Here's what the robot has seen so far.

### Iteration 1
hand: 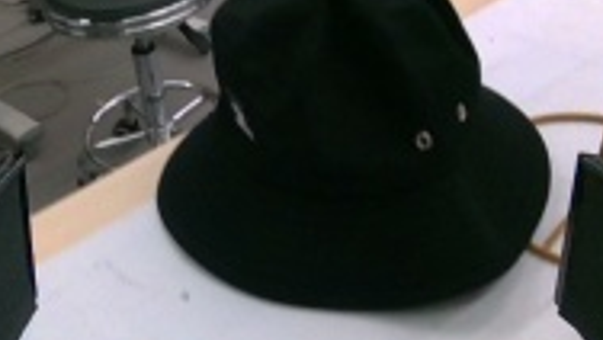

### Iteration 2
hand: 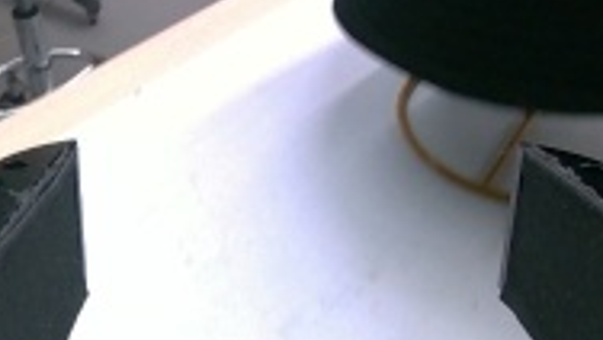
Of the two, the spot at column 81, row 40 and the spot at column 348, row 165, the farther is the spot at column 81, row 40.
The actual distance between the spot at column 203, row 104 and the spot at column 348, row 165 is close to 11.0cm.
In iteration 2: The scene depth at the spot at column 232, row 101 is 46.0cm.
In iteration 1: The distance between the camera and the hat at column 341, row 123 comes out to 39.2cm.
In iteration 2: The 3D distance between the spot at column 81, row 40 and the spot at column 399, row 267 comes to 152.8cm.
